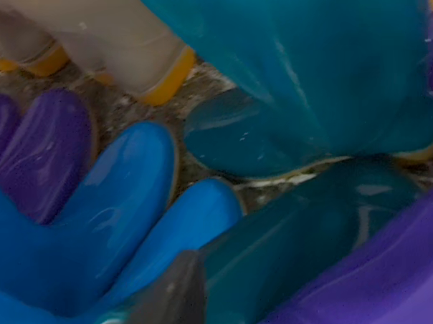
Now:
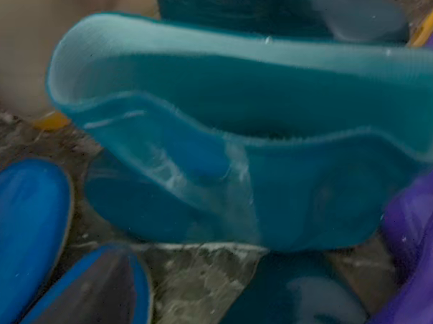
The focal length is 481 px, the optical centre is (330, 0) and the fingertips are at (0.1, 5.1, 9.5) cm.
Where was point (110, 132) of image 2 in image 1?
out of view
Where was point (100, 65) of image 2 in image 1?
out of view
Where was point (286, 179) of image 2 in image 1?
[301, 23]
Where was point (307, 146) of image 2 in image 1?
out of view
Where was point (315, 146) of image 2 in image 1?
out of view
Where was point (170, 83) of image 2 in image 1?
out of view
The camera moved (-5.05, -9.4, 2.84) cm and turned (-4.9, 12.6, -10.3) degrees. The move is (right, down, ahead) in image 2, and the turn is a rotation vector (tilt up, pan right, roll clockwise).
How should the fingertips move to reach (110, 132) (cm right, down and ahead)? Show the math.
Same point in image 1: out of view, so can't triangulate
Depth ≈ 19.5 cm
Right of the camera ≈ -8.9 cm
Down from the camera ≈ 5.0 cm
From the fingertips = (right, down, depth) - fingertips = (-8.9, 5.0, 19.5) - (0.1, 5.1, 9.5) = (-9.0, -0.1, 10.0) cm
Between the fingers? no
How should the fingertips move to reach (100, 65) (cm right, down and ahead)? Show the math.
Same point in image 1: out of view, so can't triangulate
Depth ≈ 19.3 cm
Right of the camera ≈ -9.2 cm
Down from the camera ≈ 2.4 cm
From the fingertips = (right, down, depth) - fingertips = (-9.2, 2.4, 19.3) - (0.1, 5.1, 9.5) = (-9.3, -2.7, 9.8) cm
Between the fingers? no
